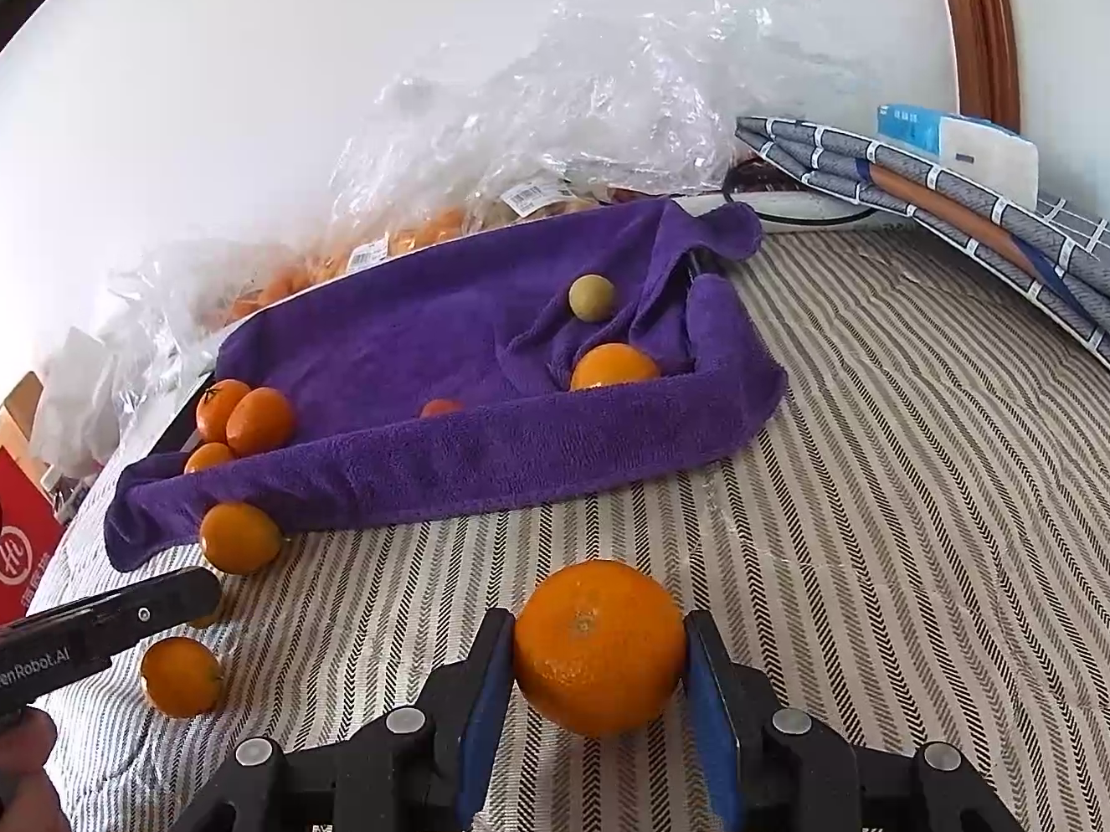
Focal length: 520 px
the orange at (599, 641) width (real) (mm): 37
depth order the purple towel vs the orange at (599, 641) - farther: purple towel
